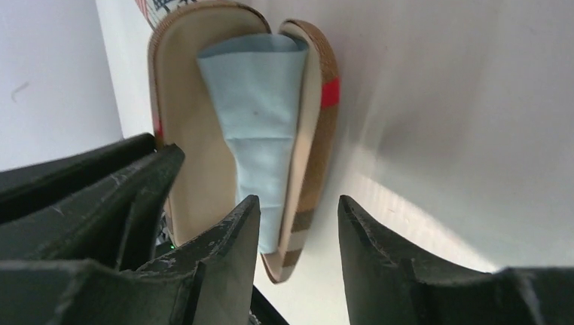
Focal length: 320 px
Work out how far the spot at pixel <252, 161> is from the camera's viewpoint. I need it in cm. In this image, the depth of the spot at pixel <252, 161> is roughly 17.7 centimetres.
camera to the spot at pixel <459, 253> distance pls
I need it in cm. The range from the camera to the spot at pixel <459, 253> is 12.9 centimetres.
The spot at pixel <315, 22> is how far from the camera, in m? Seen from the camera, the spot at pixel <315, 22> lies at a depth of 0.158 metres.
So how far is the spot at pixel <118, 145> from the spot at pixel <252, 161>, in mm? A string stretched from the spot at pixel <118, 145> to the spot at pixel <252, 161> would measure 64 millimetres.
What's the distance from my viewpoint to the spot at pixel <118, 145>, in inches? From where the picture was taken, the spot at pixel <118, 145> is about 5.8 inches away.
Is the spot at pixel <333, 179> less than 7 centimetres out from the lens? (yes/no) no
